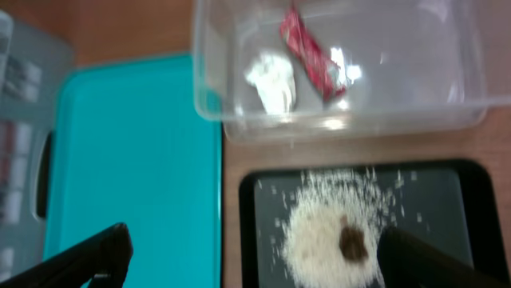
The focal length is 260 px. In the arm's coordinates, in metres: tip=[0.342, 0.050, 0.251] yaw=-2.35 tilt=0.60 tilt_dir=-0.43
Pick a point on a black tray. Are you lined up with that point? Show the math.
Black tray: at (460, 227)
Spot straight below the gripper: (298, 194)
Gap right in the picture ≈ 0.184 m
Gap up in the picture ≈ -0.032 m
Picture right, in the arm's axes = (cos(yaw), sin(yaw)) = (cos(-2.35), sin(-2.35)) = (-0.703, -0.711)
Picture up, in the arm's axes = (-sin(yaw), cos(yaw)) = (0.711, -0.703)
Move = gap right · picture right + gap up · picture up = 0.184 · (-0.703, -0.711) + (-0.032) · (0.711, -0.703) = (-0.152, -0.108) m
Target = tip + move = (0.342, 0.050) + (-0.152, -0.108) = (0.190, -0.058) m
Distance to move = √((-0.152)² + (-0.108)²) = 0.186 m
Lined up (within 0.02 m)? 0.186 ≥ 0.02, so no
